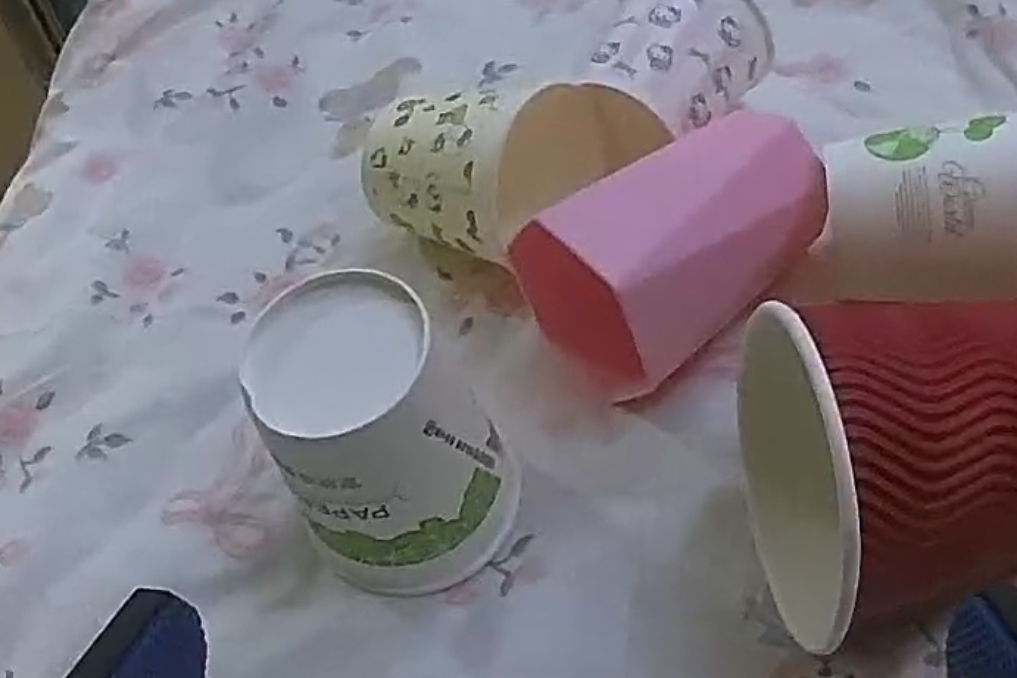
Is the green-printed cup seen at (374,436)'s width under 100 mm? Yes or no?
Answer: yes
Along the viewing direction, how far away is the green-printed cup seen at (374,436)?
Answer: 215 mm
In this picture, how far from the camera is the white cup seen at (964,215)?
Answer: 253 mm
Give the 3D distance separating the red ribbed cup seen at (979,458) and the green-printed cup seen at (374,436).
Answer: 141 mm
